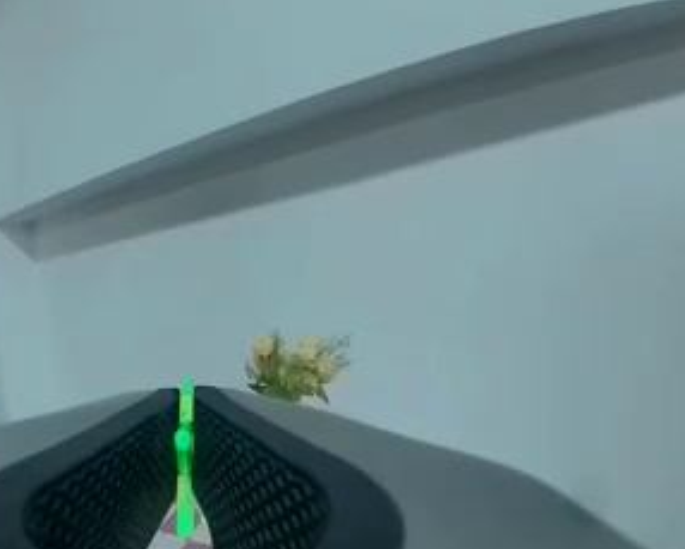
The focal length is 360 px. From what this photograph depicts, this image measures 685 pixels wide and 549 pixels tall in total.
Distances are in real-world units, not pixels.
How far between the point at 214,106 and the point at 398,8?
1.362 ft

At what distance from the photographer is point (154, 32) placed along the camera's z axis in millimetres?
657

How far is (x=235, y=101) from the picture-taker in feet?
2.152

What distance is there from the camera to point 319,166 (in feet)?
2.650

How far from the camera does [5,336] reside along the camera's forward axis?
0.812 m

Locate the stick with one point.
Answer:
(183, 468)

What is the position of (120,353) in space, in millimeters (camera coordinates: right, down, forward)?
(-625, 258, 926)

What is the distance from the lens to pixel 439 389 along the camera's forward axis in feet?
2.708

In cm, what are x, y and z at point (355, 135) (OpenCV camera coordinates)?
(4.1, -30.3, 79.2)

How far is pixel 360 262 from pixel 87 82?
2.740 feet

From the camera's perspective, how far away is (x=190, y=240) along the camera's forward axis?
86.3cm

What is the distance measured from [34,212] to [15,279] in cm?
26.7

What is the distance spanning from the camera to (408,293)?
0.814 metres

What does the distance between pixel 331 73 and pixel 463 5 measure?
0.280 m

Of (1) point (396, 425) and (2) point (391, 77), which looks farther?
(1) point (396, 425)

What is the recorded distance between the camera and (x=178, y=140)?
0.677 metres

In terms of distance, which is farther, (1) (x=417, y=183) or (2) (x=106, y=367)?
(2) (x=106, y=367)
